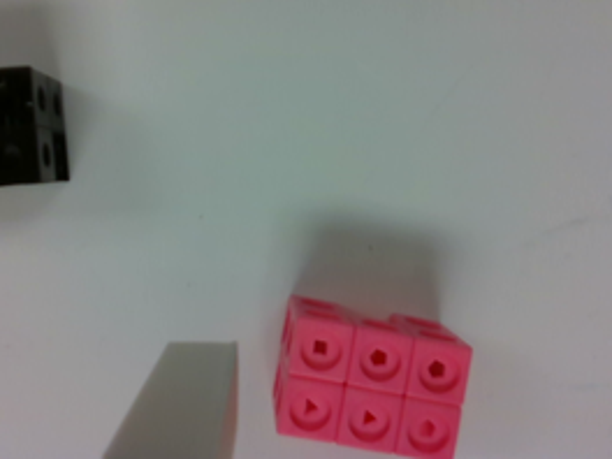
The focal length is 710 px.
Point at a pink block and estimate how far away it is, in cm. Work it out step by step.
Location: (369, 416)
Endpoints: (341, 415), (400, 425)
Span in the image = √((400 − 341)² + (425 − 415)²) = 60 px
Actual span ≈ 2.0 cm
Distance from the camera = focal length × actual span / span in the image = 710 × 2.0 / 60 = 23.7 cm
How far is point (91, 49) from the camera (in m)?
0.270
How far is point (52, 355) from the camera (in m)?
0.270
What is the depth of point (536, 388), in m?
0.277
